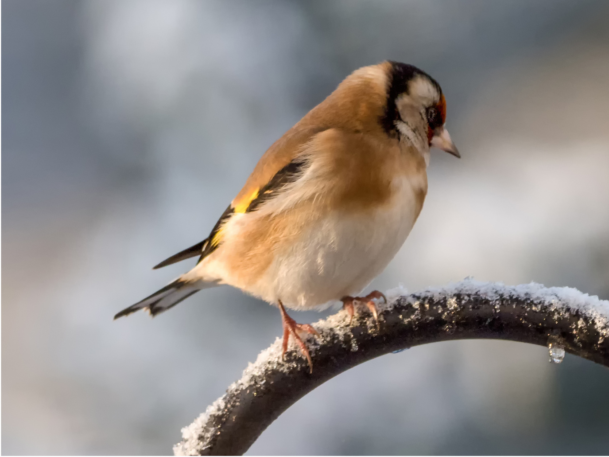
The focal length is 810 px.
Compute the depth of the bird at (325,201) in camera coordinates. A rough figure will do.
roughly 220 millimeters

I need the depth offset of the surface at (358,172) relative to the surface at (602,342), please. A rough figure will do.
roughly 49 millimeters

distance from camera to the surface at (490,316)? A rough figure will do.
roughly 178 millimeters

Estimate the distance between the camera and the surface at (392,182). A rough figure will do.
roughly 225 millimeters

